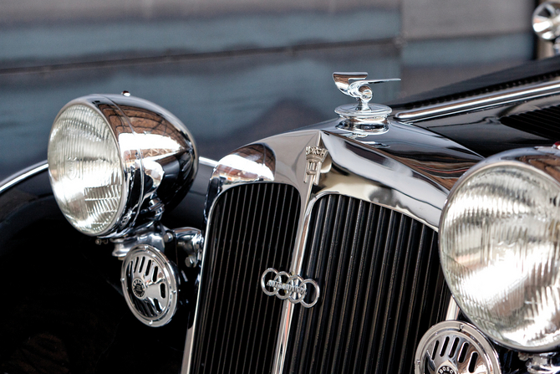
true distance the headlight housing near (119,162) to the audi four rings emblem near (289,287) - 0.36 metres.
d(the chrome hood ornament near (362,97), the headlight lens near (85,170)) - 0.49 metres.
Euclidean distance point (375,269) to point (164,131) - 0.47 metres.
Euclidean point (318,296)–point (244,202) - 0.22 metres.
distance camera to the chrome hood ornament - 1.39 metres.
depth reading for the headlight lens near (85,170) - 1.47 metres.
